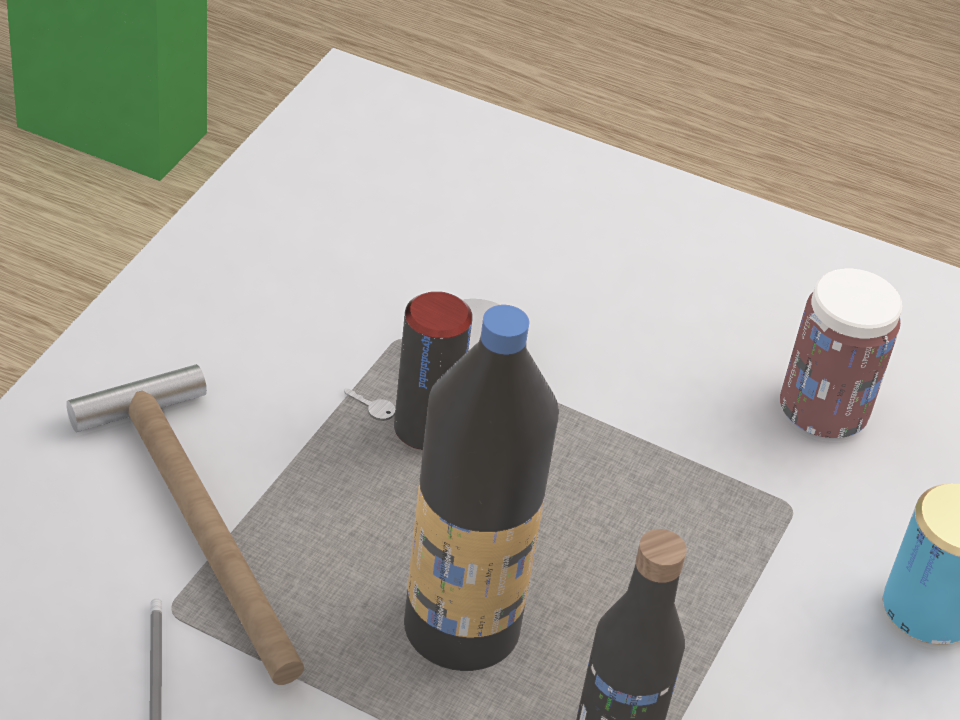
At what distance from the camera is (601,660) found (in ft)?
4.227

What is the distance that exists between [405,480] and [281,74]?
5.355ft

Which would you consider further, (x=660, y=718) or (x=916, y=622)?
(x=916, y=622)

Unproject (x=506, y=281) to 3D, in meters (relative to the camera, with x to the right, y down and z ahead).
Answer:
(0.024, -0.071, 1.754)

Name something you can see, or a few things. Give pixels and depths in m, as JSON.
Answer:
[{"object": "bottle", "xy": [480, 498], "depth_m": 1.305}, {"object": "jar", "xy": [841, 353], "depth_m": 1.577}]

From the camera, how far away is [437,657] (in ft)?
4.692

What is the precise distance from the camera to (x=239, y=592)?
143.7cm

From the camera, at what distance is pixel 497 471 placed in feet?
4.220

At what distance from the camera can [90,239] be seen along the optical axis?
2.756m

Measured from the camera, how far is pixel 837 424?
1.630m

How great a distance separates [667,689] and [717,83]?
2.014 m

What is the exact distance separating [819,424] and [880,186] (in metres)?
1.466

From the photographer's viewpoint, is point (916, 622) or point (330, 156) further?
point (330, 156)

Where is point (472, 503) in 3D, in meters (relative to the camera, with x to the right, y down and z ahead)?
(-0.005, 0.096, 1.309)

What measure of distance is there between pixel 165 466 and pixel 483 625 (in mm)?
297

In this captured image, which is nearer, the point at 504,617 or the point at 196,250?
the point at 504,617

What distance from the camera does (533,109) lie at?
121.27 inches

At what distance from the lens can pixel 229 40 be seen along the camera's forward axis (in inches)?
123.42
